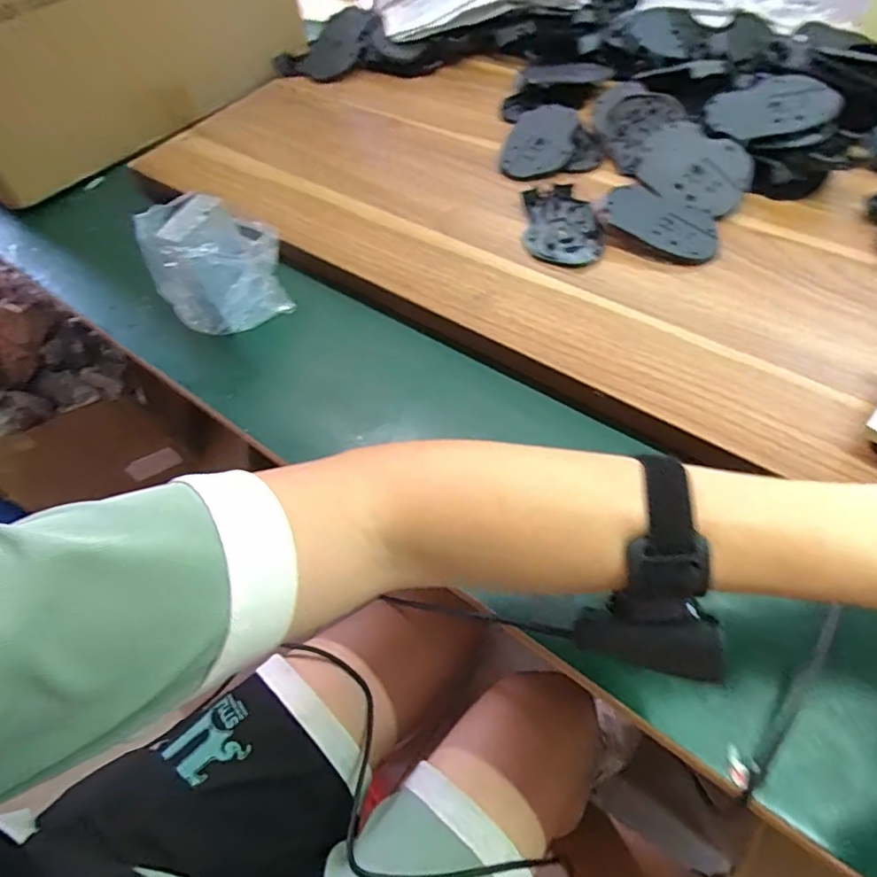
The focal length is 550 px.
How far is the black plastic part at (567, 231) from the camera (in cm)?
53.1
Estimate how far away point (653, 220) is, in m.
0.498
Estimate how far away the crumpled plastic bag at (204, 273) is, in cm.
49.5
